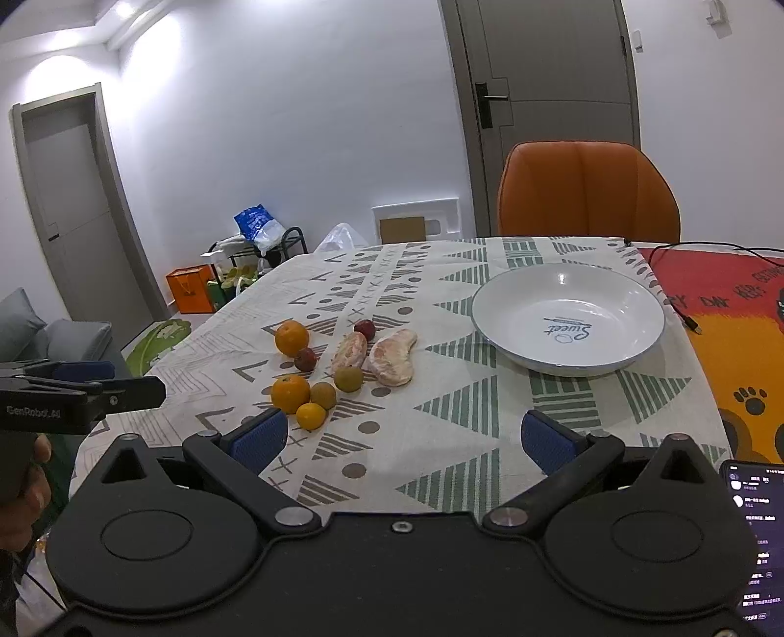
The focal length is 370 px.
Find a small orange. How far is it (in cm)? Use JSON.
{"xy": [292, 337], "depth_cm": 40.6}
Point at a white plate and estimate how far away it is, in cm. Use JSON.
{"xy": [562, 319], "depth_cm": 37.9}
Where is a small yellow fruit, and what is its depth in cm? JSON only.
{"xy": [311, 414], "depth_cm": 30.6}
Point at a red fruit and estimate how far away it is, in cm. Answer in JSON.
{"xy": [366, 328], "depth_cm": 41.6}
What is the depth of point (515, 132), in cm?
150.8
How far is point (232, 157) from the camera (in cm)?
190.3
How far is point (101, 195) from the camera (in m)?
1.90
